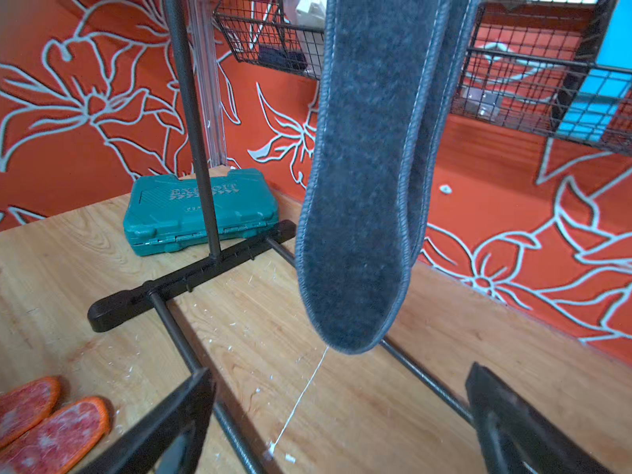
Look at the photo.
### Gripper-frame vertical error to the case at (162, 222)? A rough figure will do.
down: 4 inches

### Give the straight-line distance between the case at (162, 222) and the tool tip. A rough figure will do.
17 inches

